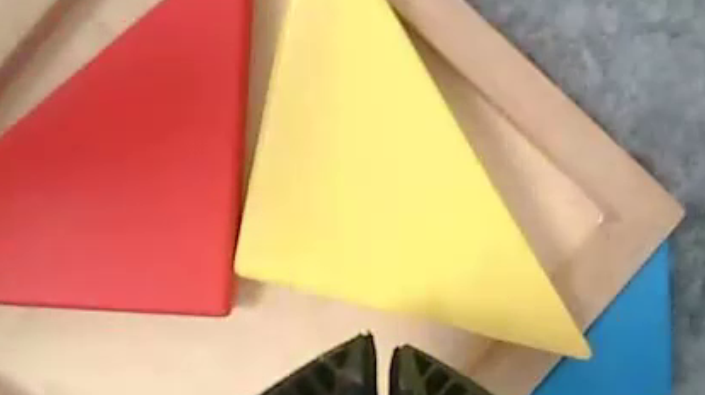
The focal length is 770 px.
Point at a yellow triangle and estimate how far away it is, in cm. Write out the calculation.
Pixel: (366, 172)
Edges: (236, 247), (455, 118)
Apparent size = sqrt((455 - 236)^2 + (247 - 118)^2) = 254 px
Actual size: about 4.7 cm
Distance = focal length * actual size / apparent size = 770 * 4.7 / 254 = 14.2 cm
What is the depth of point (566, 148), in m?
0.147
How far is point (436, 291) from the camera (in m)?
0.146
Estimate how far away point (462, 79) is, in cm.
14.7
